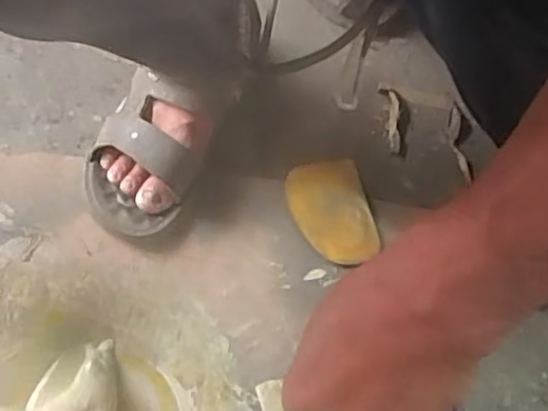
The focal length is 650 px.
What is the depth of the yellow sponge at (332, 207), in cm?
56.7
